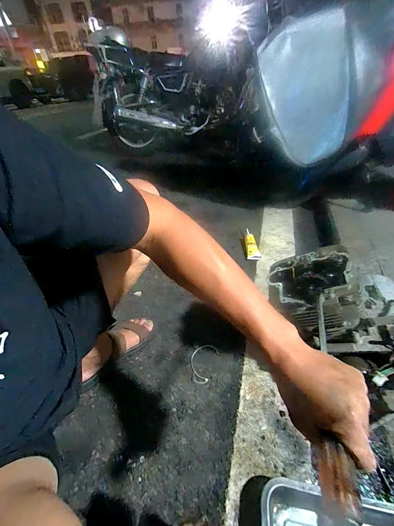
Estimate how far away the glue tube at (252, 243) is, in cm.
106.6
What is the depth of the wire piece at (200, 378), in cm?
64.4
